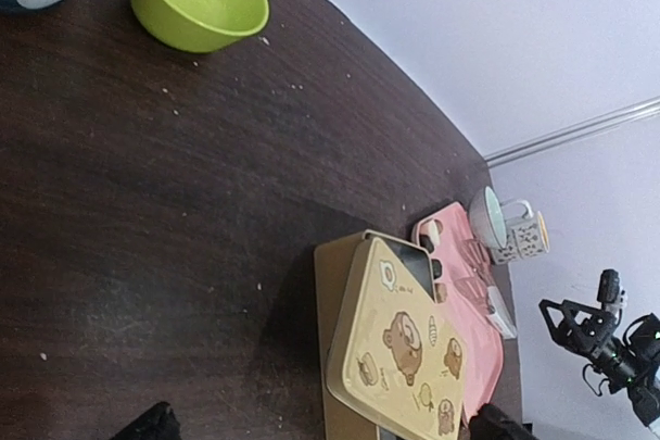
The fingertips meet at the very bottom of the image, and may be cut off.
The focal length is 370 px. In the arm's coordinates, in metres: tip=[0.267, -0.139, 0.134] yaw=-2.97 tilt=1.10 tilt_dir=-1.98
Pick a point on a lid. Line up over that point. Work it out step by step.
Lid: at (395, 359)
Going straight down, the gripper lands at: (154, 399)
Offset right in the picture ≈ 0.140 m
Offset up in the picture ≈ 0.033 m
Picture right, in the arm's axes = (cos(yaw), sin(yaw)) = (cos(-2.97), sin(-2.97)) = (-0.985, -0.171)
Picture up, in the arm's axes = (-sin(yaw), cos(yaw)) = (0.171, -0.985)
Move = offset right · picture right + offset up · picture up = 0.140 · (-0.985, -0.171) + 0.033 · (0.171, -0.985) = (-0.132, -0.056) m
Goal = tip + move = (0.267, -0.139) + (-0.132, -0.056) = (0.135, -0.195) m
Distance to move = √((-0.132)² + (-0.056)²) = 0.143 m
Lined up to begin with (within 0.02 m)? 0.143 ≥ 0.02, so no
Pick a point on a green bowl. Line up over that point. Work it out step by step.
Green bowl: at (231, 5)
Going straight down, the gripper lands at: (154, 399)
Offset right in the picture ≈ -0.017 m, after correcting for the viewing angle (in raw pixels, the point is right of the landing spot)
Offset up in the picture ≈ 0.292 m
Picture right, in the arm's axes = (cos(yaw), sin(yaw)) = (cos(-2.97), sin(-2.97)) = (-0.985, -0.171)
Picture up, in the arm's axes = (-sin(yaw), cos(yaw)) = (0.171, -0.985)
Move = offset right · picture right + offset up · picture up = -0.017 · (-0.985, -0.171) + 0.292 · (0.171, -0.985) = (0.067, -0.285) m
Goal = tip + move = (0.267, -0.139) + (0.067, -0.285) = (0.334, -0.424) m
Distance to move = √(0.067² + (-0.285)²) = 0.293 m
Lined up to begin with (within 0.02 m)? 0.293 ≥ 0.02, so no
